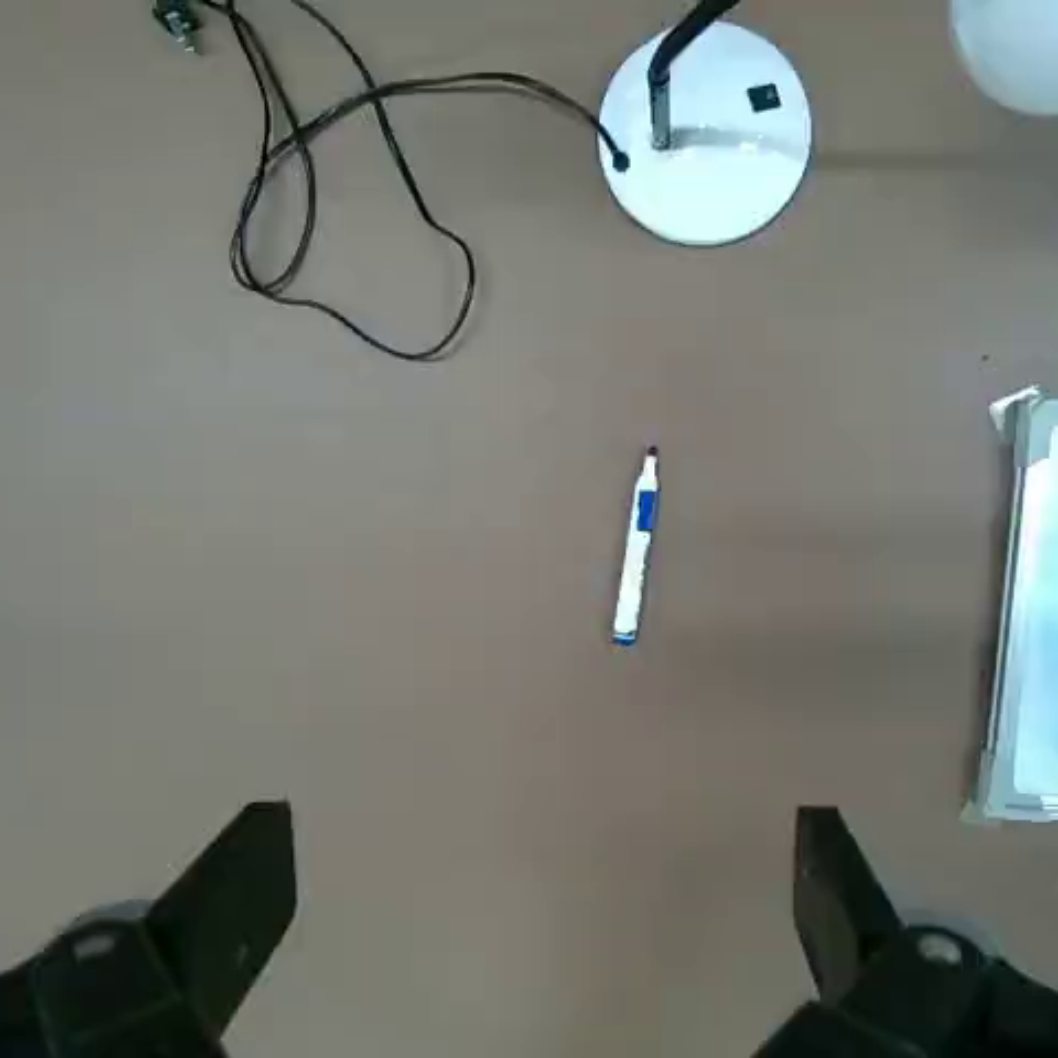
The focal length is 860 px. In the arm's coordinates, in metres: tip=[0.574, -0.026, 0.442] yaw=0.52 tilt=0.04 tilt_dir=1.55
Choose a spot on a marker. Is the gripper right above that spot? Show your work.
Marker: at (635, 552)
Where the gripper would land: (579, 556)
Offset right in the picture ≈ 0.039 m
Offset up in the picture ≈ 0.003 m
Picture right, in the arm's axes = (cos(yaw), sin(yaw)) = (cos(0.52), sin(0.52)) = (0.868, 0.497)
Picture up, in the arm's axes = (-sin(yaw), cos(yaw)) = (-0.497, 0.868)
Move = offset right × picture right + offset up × picture up = 0.039 × (0.868, 0.497) + 0.003 × (-0.497, 0.868) = (0.032, 0.022) m
Goal = tip + move = (0.574, -0.026) + (0.032, 0.022) = (0.606, -0.004) m
Distance to move = √(0.032² + 0.022²) = 0.039 m
Lined up (within 0.02 m)? 0.039 ≥ 0.02, so no
